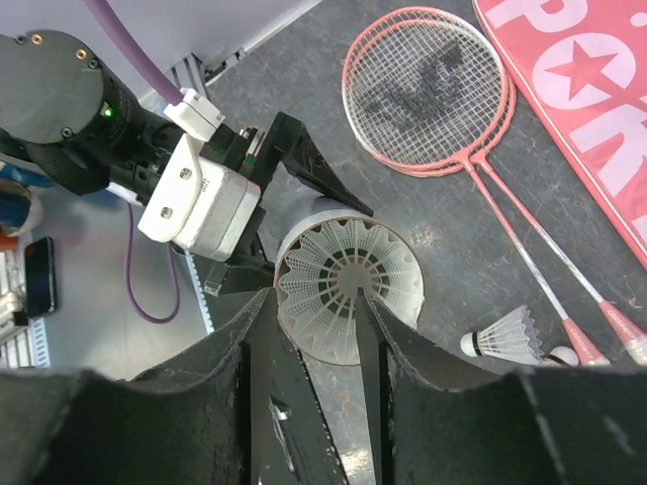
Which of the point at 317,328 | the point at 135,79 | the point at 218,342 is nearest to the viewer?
the point at 218,342

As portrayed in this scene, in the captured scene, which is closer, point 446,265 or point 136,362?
point 446,265

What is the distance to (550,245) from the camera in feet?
1.437

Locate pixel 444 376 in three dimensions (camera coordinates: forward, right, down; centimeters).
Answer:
(7.1, 2.2, 2.4)

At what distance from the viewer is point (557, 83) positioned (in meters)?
0.454

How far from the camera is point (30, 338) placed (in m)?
0.727

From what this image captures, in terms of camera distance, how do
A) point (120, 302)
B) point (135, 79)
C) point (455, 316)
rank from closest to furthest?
point (455, 316)
point (120, 302)
point (135, 79)

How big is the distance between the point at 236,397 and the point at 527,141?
498mm

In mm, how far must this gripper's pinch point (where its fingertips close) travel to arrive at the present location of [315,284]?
25

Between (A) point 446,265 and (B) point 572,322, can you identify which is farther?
(A) point 446,265

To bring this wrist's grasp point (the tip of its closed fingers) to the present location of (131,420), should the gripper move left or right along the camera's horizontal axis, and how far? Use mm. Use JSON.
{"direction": "left", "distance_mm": 19}

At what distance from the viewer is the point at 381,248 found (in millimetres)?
175

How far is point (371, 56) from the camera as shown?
0.564 metres

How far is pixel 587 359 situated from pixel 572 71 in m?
0.321

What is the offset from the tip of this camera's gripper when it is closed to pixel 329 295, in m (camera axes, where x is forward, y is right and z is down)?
(0.026, 0.005, 0.002)

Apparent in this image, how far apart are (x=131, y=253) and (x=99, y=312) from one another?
4.70 inches

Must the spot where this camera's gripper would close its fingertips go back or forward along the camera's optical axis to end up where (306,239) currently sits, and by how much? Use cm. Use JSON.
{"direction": "forward", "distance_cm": 1.9}

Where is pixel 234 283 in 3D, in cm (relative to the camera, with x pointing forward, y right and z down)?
(24.1, -5.3, 2.4)

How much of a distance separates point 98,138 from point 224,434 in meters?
0.187

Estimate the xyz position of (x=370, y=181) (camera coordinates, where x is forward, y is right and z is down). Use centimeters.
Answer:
(54.0, 6.7, -8.5)

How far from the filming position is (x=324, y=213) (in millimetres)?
185

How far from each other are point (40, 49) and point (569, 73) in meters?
0.507

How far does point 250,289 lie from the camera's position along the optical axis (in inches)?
10.03

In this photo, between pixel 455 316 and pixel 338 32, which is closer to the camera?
pixel 455 316

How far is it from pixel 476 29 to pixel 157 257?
57.9 centimetres

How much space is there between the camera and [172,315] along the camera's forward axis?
61.8 cm

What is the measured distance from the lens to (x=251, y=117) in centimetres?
63.9
